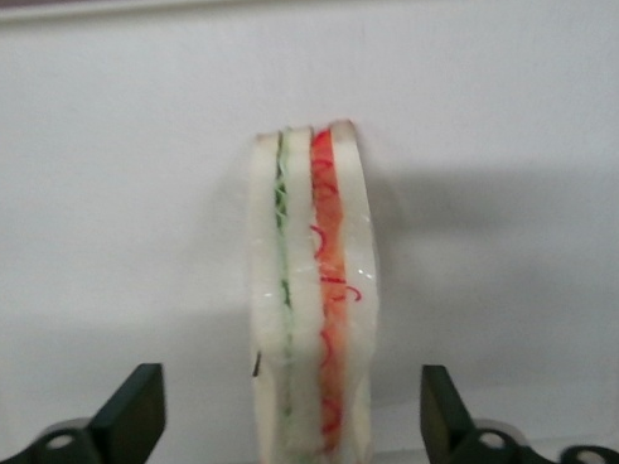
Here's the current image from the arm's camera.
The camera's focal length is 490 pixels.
How far from the sandwich seen at (310, 314) is the tray seen at (531, 101)?
Around 5.7 inches
How far from the spot at (565, 101) is the spot at (170, 390)?
Around 9.8 inches
How far from the spot at (178, 185) is the spot at (214, 278)?
Around 2.0 inches
How far from the spot at (119, 367) is the spot at (599, 44)?
Around 11.3 inches
From the camera's point of view, which is nearer: the tray seen at (531, 101) or the sandwich seen at (310, 314)?
The sandwich
Report the depth value at the spot at (178, 185).
Around 9.4 inches
Find the distance between the spot at (214, 278) and the camera.
Around 9.9 inches
What distance separates the spot at (599, 44) from the camera?
Around 8.4 inches
